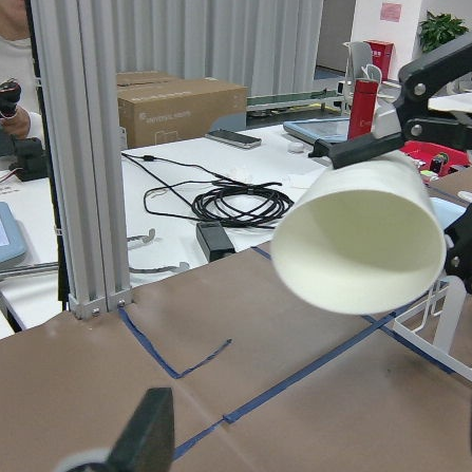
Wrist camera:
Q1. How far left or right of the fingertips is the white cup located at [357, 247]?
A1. right 2.8cm

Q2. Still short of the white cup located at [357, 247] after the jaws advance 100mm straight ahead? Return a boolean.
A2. true

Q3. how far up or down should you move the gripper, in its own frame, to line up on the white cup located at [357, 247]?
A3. up 2.6cm

